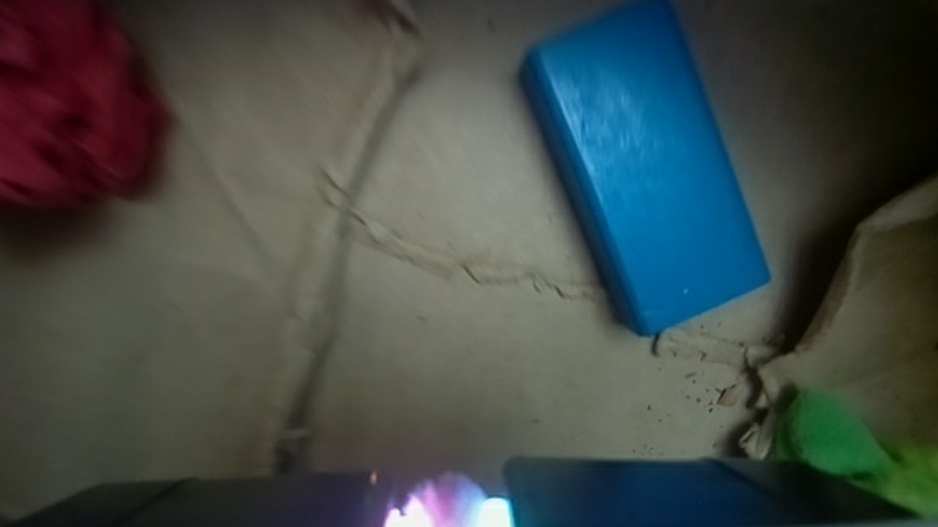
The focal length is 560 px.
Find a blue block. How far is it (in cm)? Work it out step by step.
Pixel: (615, 91)
Opposite edges: (588, 23), (706, 310)
Span in the image = sqrt((706 - 588)^2 + (310 - 23)^2) = 310 px
Real span ≈ 5.6 cm
Depth = focal length * real span / span in the image = 560 * 5.6 / 310 = 10.1 cm
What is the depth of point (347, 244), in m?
0.116
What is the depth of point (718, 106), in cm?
10.8
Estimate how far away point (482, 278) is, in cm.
11.7
